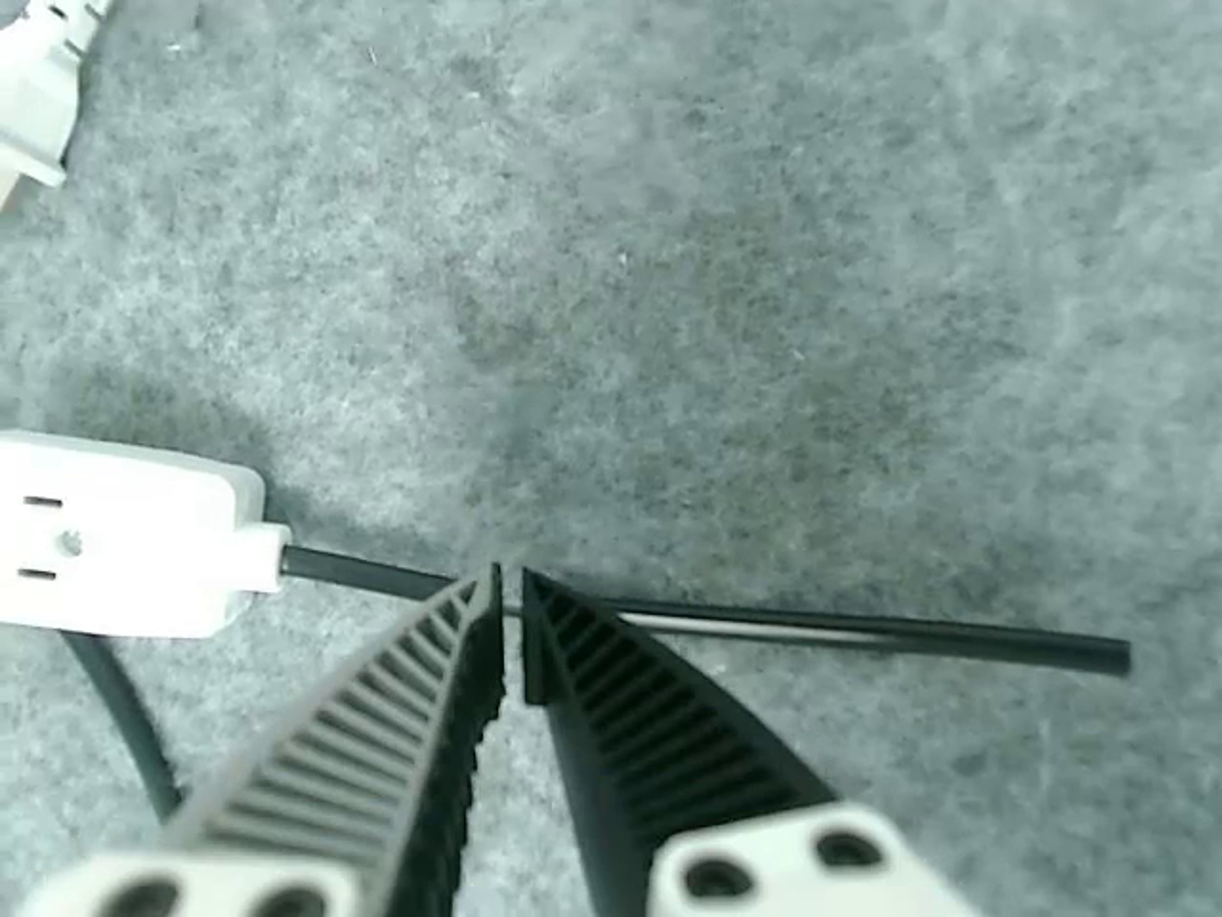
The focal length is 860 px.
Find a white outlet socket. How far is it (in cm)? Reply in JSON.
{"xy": [115, 558], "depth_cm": 14.1}
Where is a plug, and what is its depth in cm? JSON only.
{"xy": [39, 98], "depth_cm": 14.8}
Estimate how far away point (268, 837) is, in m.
0.078
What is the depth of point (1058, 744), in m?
0.131
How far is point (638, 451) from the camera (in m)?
0.142
